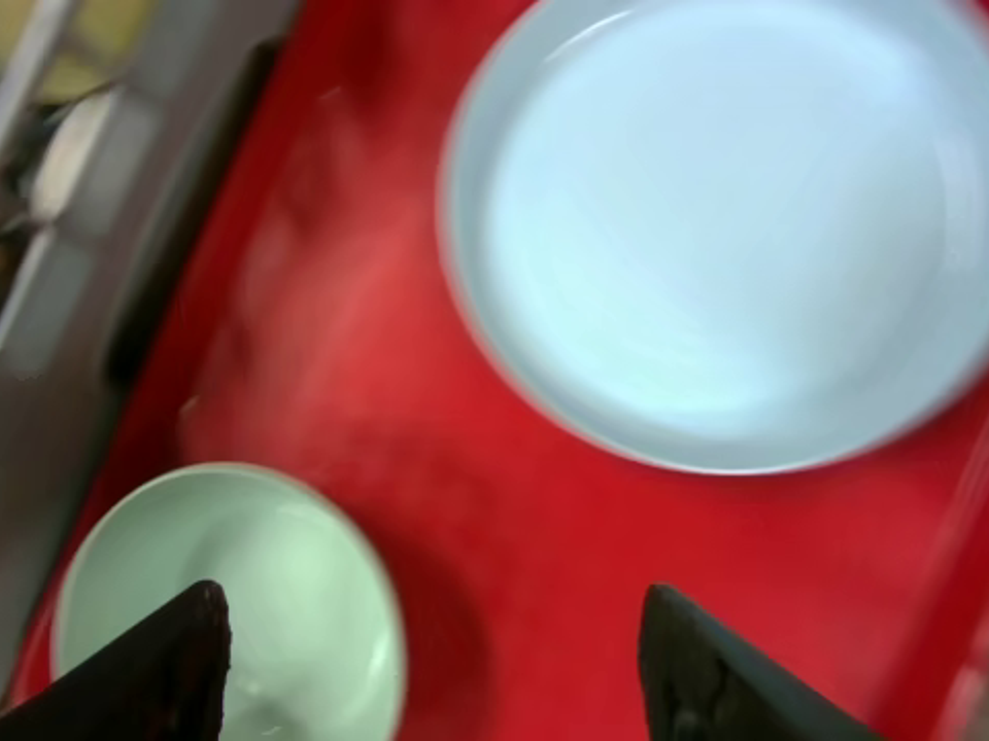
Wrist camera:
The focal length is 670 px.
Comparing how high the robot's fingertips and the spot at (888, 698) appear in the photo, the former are higher.
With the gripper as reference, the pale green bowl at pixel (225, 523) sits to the left.
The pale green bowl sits 10 inches from the camera.
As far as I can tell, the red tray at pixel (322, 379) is 10 inches from the camera.
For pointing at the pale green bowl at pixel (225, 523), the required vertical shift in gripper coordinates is down.
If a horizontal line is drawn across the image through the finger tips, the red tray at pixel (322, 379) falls above it.
